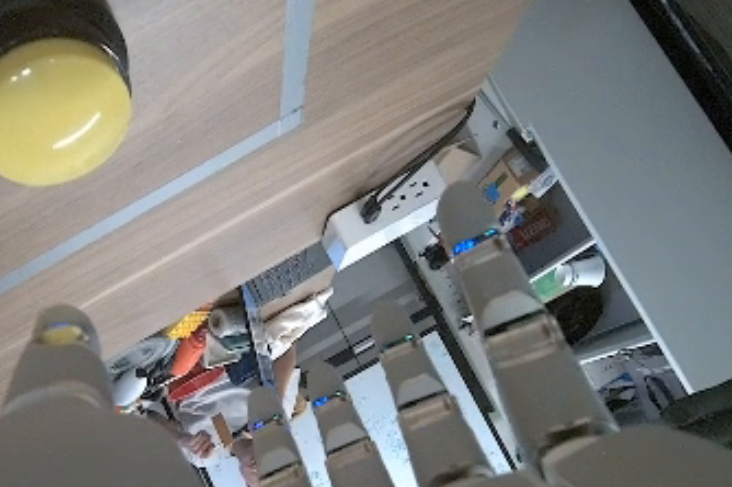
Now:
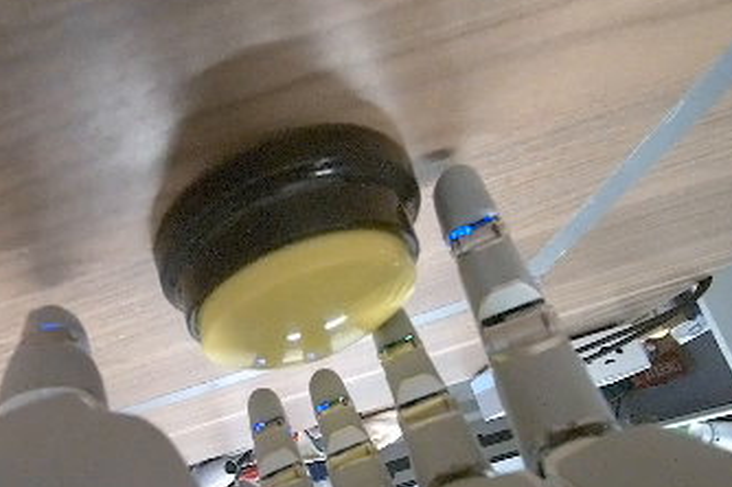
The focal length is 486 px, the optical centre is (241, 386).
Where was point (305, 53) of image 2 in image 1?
out of view
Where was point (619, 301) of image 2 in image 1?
[402, 134]
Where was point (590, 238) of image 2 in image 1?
[318, 63]
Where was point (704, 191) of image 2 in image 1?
[386, 10]
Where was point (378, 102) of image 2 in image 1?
out of view
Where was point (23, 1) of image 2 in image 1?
out of view
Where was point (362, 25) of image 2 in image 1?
out of view
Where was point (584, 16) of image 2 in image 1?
out of view
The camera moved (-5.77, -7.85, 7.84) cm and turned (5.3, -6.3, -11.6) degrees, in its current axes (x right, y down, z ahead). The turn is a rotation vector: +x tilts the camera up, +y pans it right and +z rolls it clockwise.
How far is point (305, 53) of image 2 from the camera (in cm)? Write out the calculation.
Same point in image 1: out of view, so can't triangulate
Depth by eye ~ 10.5 cm
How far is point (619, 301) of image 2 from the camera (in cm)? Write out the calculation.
Same point in image 1: (402, 134)
Lens distortion: small, but non-square pixels can throw off triangulation
Depth by eye ~ 39.6 cm
